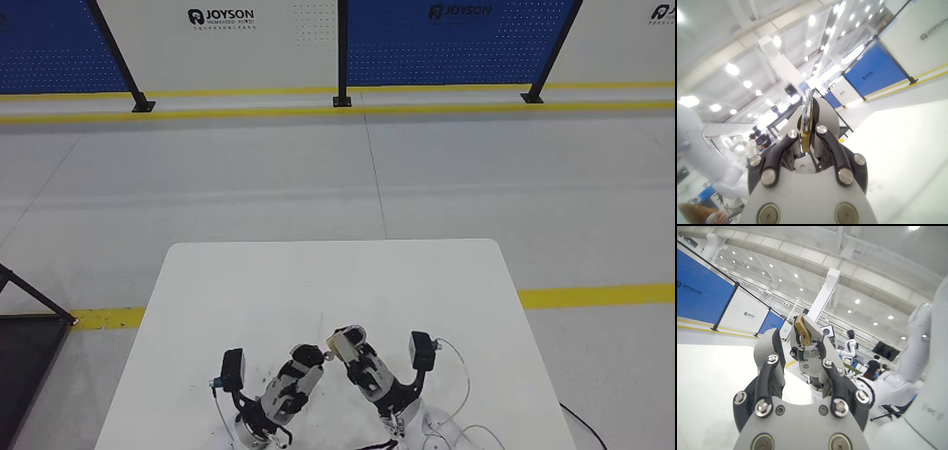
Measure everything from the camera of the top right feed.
Relative to the camera, is the point at (744, 71) nearer than the point at (904, 92)?
Answer: No.
Judging by depth only, is the point at (713, 22) nearer to the viewer than the point at (764, 90)?
Answer: Yes.
is the camera less than 21 feet away from the point at (858, 110)
Answer: Yes.
